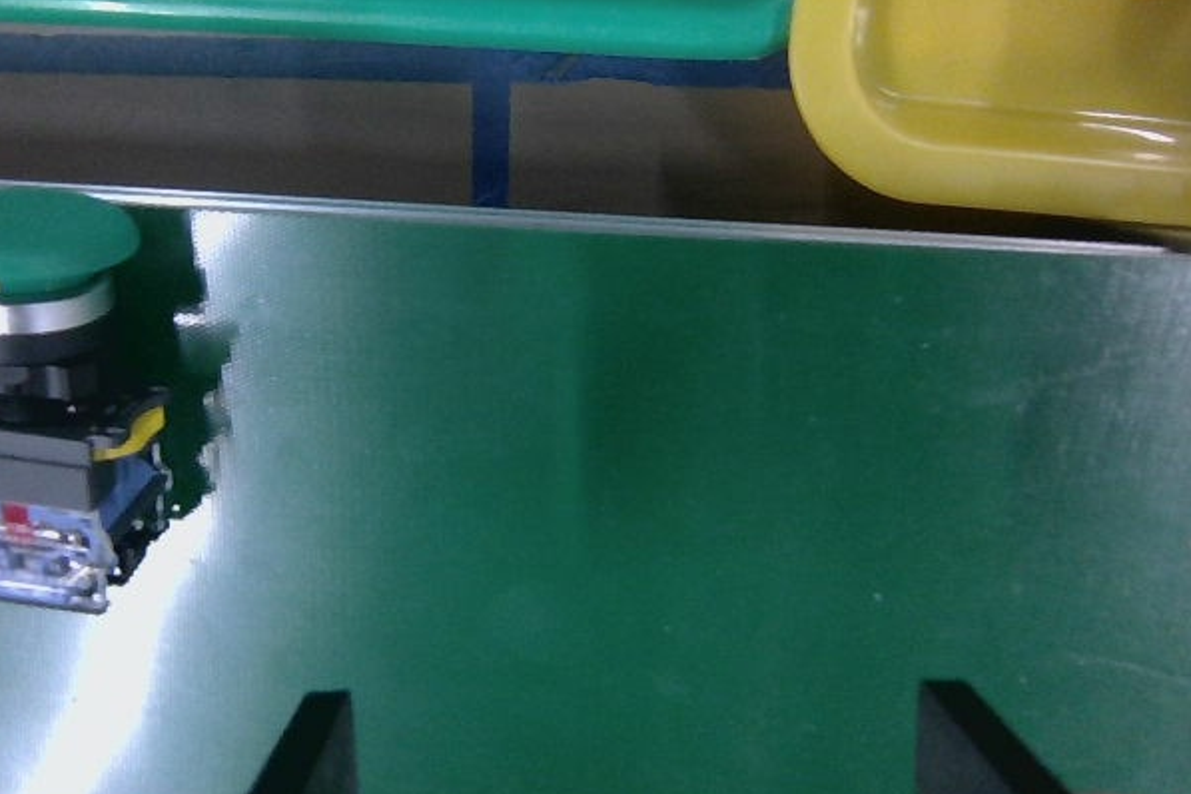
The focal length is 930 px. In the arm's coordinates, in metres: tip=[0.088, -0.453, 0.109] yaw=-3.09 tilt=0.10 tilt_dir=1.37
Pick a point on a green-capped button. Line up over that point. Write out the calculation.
Green-capped button: pixel (18, 242)
Going straight down, the gripper lands at: (620, 594)
Gap right in the image ≈ -0.109 m
Gap up in the image ≈ 0.081 m
Image right, in the arm's axes = (cos(yaw), sin(yaw)) = (cos(-3.09), sin(-3.09)) = (-0.999, -0.052)
Image up, in the arm's axes = (-sin(yaw), cos(yaw)) = (0.052, -0.999)
Move = gap right × image right + gap up × image up = -0.109 × (-0.999, -0.052) + 0.081 × (0.052, -0.999) = (0.113, -0.075) m
New position = tip + move = (0.088, -0.453) + (0.113, -0.075) = (0.201, -0.528) m
Distance to move = √(0.113² + (-0.075)²) = 0.136 m
Lined up already (within 0.02 m)? 0.136 ≥ 0.02, so no
